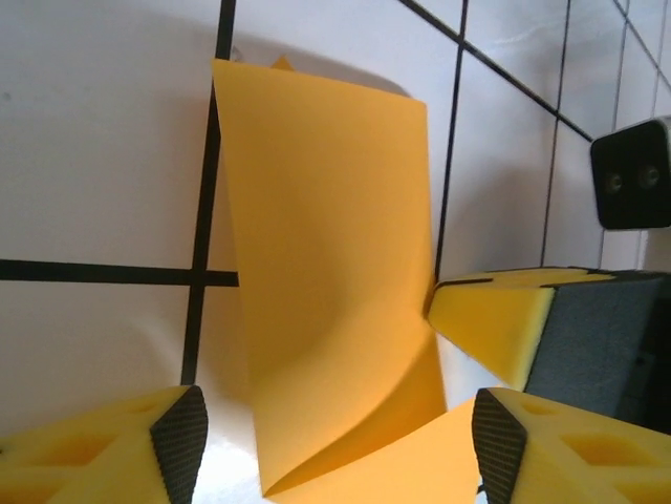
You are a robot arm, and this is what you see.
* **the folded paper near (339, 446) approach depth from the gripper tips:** 25 millimeters
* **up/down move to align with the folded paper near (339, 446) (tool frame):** 45 millimeters down
